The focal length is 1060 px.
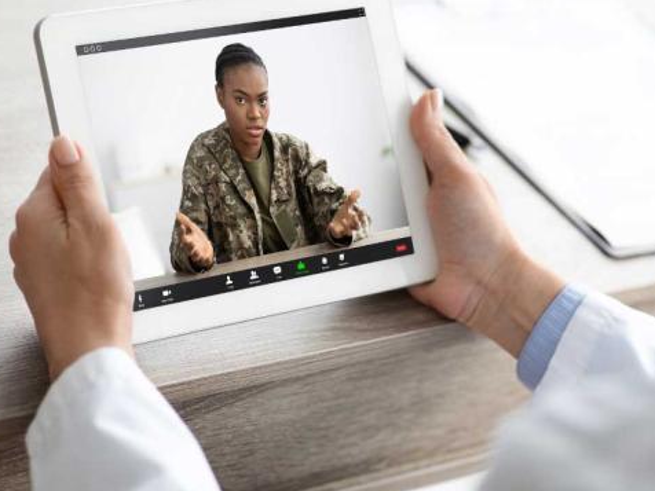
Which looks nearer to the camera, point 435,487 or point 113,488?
point 113,488

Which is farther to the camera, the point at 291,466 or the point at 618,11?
the point at 618,11

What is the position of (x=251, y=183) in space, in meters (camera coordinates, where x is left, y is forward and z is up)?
(0.07, 0.93, 0.05)

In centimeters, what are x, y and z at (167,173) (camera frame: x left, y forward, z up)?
(14, 90, 6)

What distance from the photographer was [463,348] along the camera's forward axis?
3.55 feet

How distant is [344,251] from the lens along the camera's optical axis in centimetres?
95

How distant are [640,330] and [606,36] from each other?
0.57 m

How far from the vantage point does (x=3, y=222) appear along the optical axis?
101cm

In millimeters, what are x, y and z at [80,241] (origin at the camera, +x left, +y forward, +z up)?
(195, 845, 3)

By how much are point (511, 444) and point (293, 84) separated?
1.48ft

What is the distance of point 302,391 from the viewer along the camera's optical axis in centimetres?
103

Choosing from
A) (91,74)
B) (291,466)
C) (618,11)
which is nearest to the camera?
(91,74)

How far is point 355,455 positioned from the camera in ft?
3.86

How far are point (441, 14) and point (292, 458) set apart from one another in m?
0.61

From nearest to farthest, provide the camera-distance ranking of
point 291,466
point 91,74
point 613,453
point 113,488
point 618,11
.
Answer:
point 613,453
point 113,488
point 91,74
point 291,466
point 618,11

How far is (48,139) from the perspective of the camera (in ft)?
3.63

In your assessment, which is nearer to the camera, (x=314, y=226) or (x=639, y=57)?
(x=314, y=226)

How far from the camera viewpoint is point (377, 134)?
3.20 ft

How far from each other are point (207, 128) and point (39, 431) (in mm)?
293

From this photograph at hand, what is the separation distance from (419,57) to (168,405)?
2.10ft

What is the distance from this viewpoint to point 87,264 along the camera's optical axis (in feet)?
2.75

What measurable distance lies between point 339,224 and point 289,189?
0.18 feet

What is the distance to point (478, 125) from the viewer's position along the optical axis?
1185 mm
